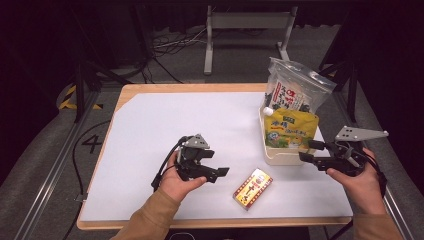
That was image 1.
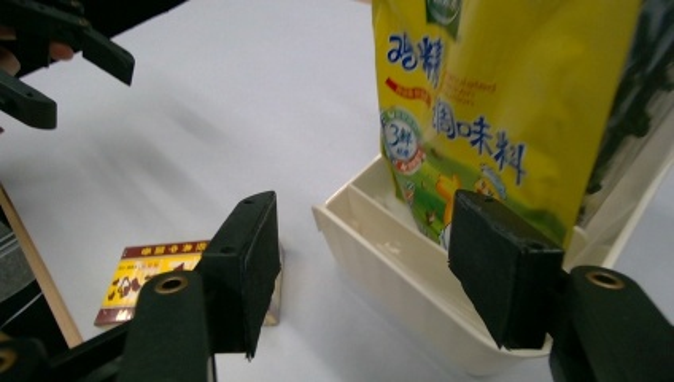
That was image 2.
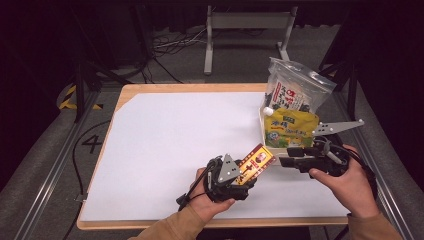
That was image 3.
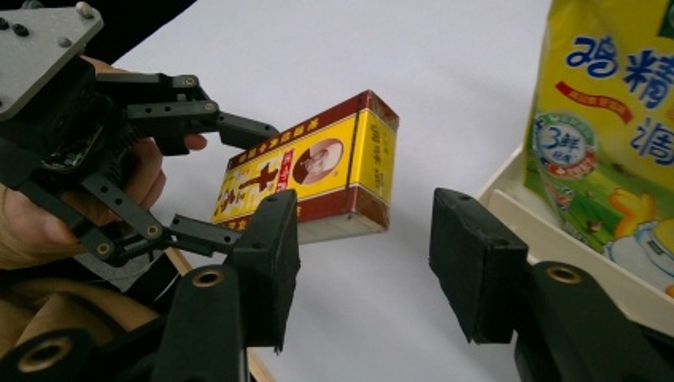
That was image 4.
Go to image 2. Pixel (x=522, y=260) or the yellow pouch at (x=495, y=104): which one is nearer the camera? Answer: pixel (x=522, y=260)
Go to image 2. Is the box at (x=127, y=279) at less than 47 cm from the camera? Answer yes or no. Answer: yes
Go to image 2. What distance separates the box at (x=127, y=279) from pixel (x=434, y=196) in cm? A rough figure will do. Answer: About 22 cm apart.
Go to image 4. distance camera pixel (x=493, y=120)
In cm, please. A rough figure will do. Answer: 31 cm or so.
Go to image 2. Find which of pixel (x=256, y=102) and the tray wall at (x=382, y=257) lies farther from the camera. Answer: It's pixel (x=256, y=102).
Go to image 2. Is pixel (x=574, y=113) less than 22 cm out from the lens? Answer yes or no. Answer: yes
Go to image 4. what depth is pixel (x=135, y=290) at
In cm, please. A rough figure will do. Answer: Around 37 cm.
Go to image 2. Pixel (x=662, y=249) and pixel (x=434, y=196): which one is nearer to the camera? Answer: Pixel (x=434, y=196) is closer.
